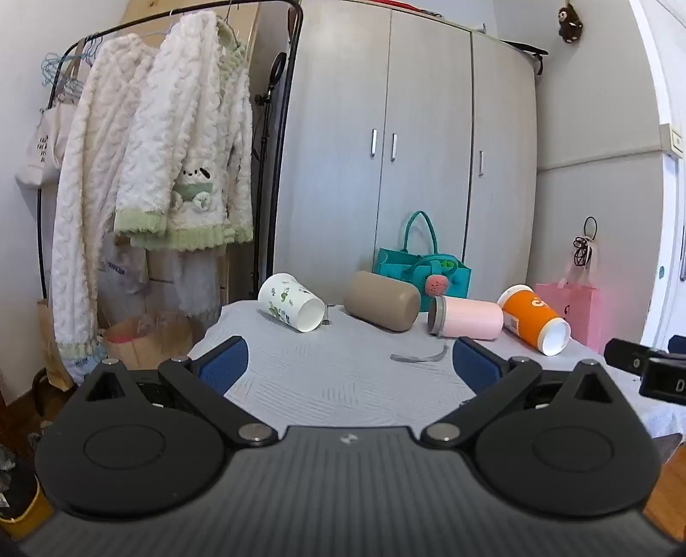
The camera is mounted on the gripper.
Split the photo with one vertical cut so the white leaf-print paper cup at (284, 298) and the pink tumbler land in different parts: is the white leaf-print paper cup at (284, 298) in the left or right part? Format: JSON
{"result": "left"}
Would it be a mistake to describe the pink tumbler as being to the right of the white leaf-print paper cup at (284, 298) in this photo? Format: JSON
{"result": "no"}
